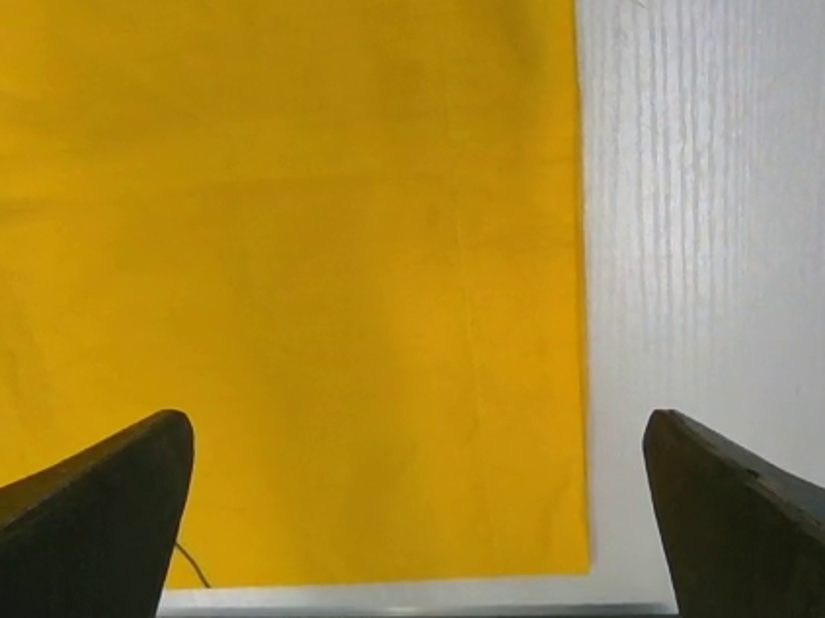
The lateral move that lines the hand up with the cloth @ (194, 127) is 81 millimetres to the left.
